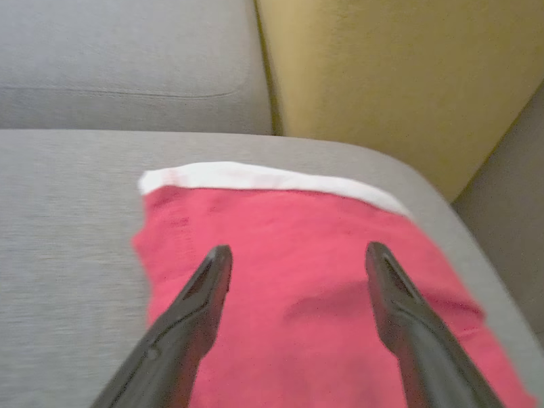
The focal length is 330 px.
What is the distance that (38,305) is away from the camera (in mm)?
169

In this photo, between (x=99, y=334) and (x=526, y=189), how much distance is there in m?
0.524

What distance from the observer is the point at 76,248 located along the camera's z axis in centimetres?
19.7

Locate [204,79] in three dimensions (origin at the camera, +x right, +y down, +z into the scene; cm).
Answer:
(-8.4, -15.6, 43.8)

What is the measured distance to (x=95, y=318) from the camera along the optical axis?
16.7 centimetres

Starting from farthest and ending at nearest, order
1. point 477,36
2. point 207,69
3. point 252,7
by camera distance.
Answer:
1. point 252,7
2. point 207,69
3. point 477,36

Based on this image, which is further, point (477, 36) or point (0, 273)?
point (477, 36)

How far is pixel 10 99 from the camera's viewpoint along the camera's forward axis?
0.380 m

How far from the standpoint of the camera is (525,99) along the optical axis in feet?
1.283

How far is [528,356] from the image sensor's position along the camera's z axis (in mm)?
196

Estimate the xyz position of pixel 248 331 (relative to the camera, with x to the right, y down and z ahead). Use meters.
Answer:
(-0.012, 0.066, 0.169)

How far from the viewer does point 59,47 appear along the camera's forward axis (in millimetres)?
421

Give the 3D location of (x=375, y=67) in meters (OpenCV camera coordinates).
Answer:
(0.111, -0.145, 0.358)

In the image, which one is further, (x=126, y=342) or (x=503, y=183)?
(x=503, y=183)

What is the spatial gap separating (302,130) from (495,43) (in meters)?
0.231

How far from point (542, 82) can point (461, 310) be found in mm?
402

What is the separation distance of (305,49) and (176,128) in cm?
18.3

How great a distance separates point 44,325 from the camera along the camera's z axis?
0.162 metres

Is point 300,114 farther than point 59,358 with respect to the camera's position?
Yes

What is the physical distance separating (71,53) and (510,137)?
581 millimetres

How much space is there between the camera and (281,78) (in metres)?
0.492

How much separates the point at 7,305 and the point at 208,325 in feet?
0.472

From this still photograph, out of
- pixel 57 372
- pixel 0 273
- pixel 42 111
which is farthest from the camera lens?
pixel 42 111
